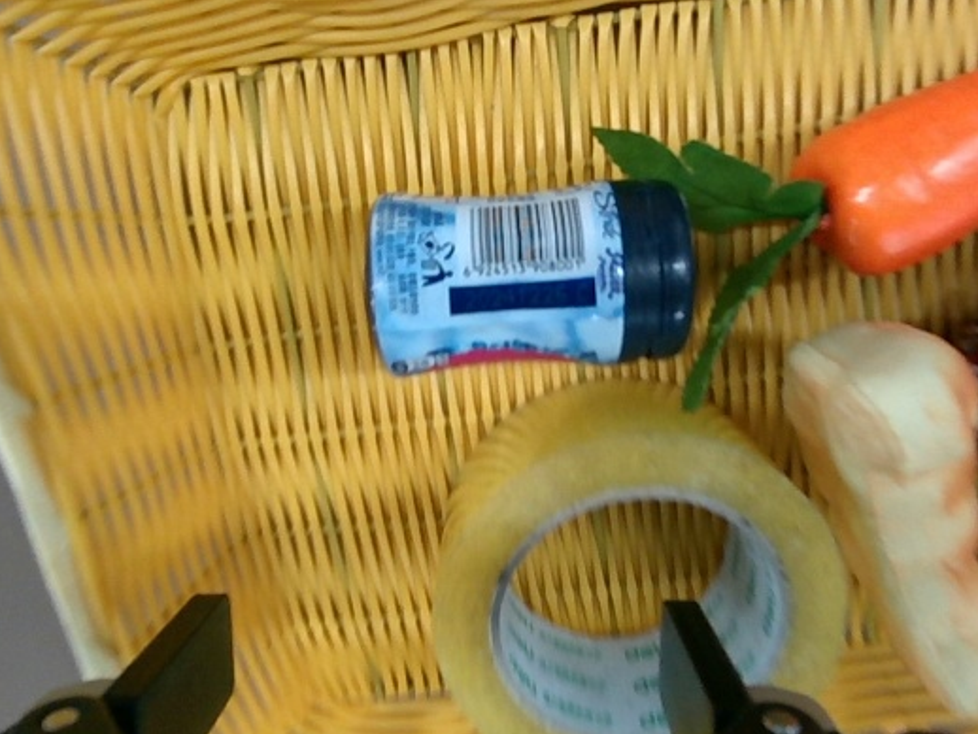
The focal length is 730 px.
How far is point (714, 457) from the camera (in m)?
0.18
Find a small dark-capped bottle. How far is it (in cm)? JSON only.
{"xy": [523, 283], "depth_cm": 17.5}
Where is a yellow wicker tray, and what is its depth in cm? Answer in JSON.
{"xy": [176, 272], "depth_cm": 21.5}
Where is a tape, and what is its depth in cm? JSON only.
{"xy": [648, 442], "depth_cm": 18.4}
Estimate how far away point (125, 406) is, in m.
0.20
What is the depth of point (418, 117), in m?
0.21
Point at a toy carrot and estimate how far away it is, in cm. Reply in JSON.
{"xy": [948, 159], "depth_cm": 18.1}
